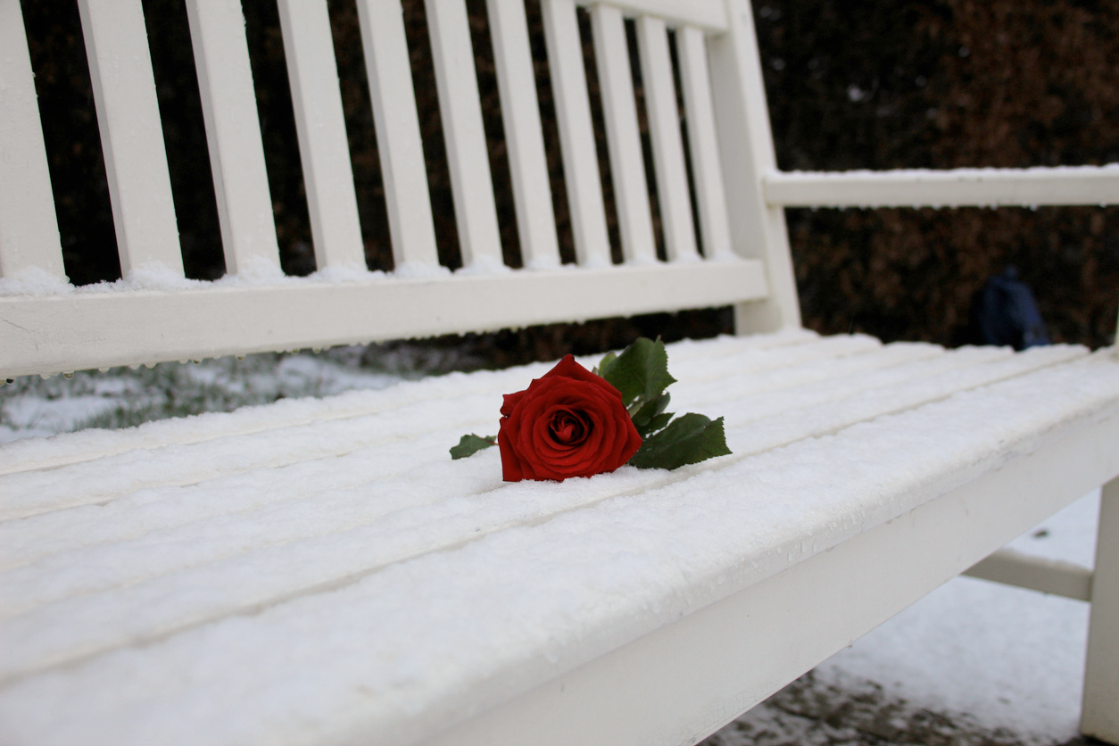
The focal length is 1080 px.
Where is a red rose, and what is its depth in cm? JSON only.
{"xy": [565, 426], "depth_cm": 64.1}
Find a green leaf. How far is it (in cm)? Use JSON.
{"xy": [683, 443], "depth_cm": 66.7}
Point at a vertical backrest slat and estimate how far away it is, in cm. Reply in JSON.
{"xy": [666, 139], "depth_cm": 123.7}
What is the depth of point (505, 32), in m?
1.066
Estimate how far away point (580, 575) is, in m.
0.525
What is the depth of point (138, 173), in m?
0.839
